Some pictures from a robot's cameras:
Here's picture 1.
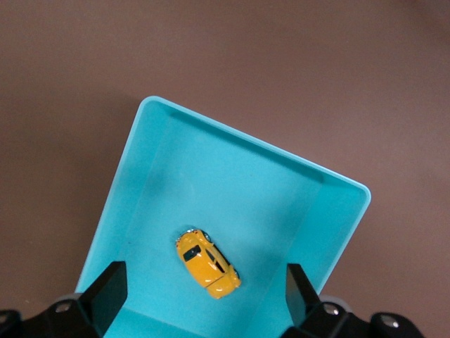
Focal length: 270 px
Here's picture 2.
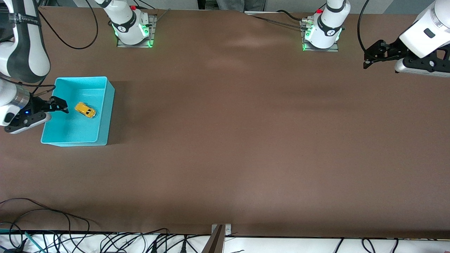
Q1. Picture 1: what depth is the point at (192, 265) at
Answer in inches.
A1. 14.0

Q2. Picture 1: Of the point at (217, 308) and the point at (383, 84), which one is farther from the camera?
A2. point at (217, 308)

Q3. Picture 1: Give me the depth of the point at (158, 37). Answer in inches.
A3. 13.0

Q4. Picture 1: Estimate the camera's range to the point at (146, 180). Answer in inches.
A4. 14.4

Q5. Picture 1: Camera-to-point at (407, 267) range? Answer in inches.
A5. 15.5

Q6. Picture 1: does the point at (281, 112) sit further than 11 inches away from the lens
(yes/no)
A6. Yes

